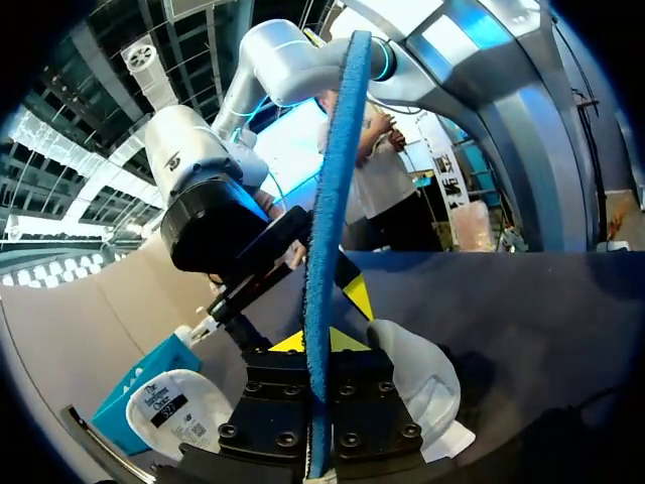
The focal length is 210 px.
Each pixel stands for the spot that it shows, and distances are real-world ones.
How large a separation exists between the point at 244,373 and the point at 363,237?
1255 mm

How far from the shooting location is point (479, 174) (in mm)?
1516

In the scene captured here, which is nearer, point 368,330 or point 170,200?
point 368,330

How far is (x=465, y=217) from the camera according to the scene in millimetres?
1335

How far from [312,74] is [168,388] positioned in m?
0.435

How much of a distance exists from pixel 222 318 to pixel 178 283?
2.673 metres

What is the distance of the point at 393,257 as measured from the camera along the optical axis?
46.8 cm

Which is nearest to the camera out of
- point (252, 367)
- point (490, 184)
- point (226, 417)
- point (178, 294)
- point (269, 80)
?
point (252, 367)

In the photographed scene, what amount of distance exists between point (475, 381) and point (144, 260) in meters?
2.928

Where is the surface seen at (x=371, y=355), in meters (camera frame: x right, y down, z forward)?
(0.021, 0.046, 0.080)

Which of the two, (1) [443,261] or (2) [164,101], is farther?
(2) [164,101]

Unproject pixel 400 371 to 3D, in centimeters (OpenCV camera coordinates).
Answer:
(3.8, 6.0, 8.5)

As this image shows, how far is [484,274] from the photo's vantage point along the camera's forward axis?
22.6 centimetres

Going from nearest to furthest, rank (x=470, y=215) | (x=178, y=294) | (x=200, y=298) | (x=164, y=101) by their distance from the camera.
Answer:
(x=470, y=215), (x=178, y=294), (x=200, y=298), (x=164, y=101)

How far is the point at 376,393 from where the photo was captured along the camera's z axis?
6.2 centimetres

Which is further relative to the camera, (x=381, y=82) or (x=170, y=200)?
(x=381, y=82)

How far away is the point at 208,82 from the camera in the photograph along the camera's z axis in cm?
337.7

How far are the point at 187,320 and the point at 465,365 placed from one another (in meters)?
2.782

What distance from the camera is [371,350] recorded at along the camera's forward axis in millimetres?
85

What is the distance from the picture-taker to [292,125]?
5.516 feet

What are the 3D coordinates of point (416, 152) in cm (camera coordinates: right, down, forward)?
(108.7, -106.8, 208.3)

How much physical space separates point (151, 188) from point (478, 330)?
677.0cm

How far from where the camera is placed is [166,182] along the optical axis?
16.8cm
